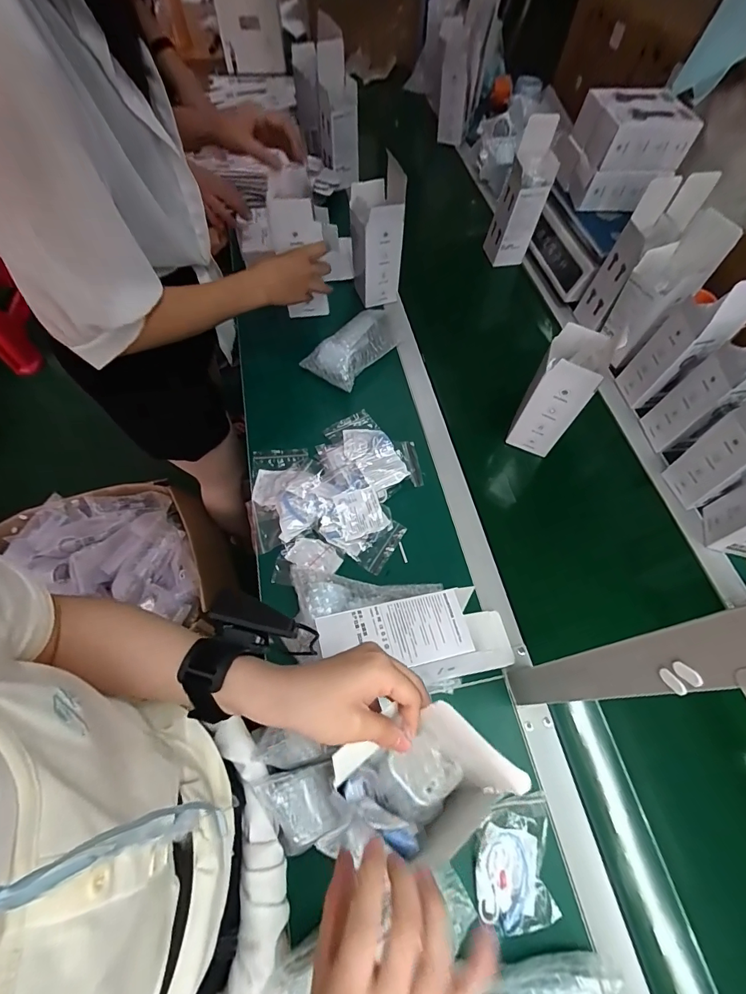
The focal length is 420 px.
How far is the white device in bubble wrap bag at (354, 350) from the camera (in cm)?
77.9
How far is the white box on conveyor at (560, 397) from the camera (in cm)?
64.2
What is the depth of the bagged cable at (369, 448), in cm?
69.1
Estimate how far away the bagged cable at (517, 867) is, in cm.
44.5
